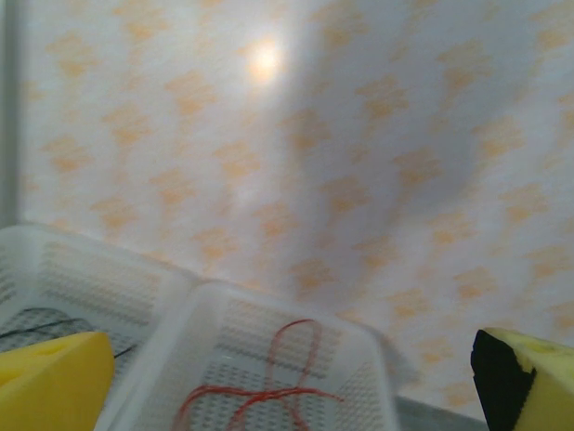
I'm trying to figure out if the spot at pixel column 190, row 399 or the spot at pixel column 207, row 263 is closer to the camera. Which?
The spot at pixel column 190, row 399.
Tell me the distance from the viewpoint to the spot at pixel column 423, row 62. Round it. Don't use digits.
Forty centimetres.
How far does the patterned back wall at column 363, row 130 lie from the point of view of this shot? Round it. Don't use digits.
Forty-three centimetres.
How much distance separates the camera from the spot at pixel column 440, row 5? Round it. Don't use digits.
Thirty-eight centimetres.
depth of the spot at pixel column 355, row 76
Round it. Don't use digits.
Forty-one centimetres.
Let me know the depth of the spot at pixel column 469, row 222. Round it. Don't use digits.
Forty-six centimetres.
